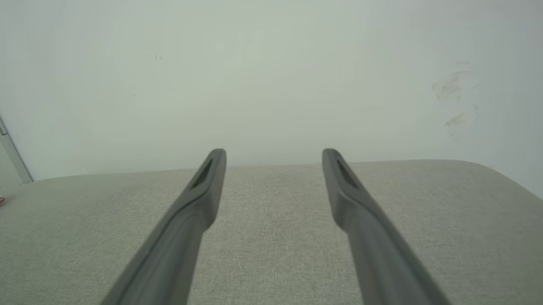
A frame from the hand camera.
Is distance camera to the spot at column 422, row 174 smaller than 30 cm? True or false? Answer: False.
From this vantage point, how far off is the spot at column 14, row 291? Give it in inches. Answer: Roughly 10.8 in.
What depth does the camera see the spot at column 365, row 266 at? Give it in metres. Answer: Roughly 0.069 m.
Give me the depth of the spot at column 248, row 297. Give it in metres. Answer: Roughly 0.247 m.
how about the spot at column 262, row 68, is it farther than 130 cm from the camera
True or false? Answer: False.
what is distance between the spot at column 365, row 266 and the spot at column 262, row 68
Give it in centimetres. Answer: Roughly 59.6 cm.
